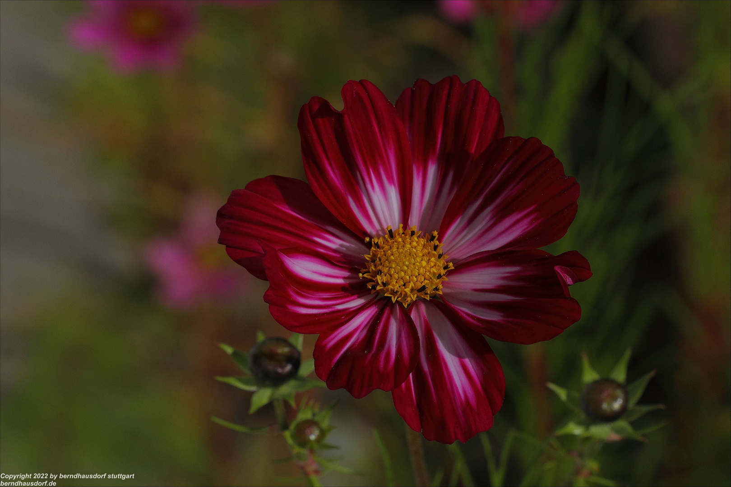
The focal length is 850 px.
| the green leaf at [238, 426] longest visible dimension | 1.0 cm |
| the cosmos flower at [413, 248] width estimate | 6.5 cm |
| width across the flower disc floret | 1.5 cm |
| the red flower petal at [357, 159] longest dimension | 2.9 cm |
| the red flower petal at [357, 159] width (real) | 2.0 cm |
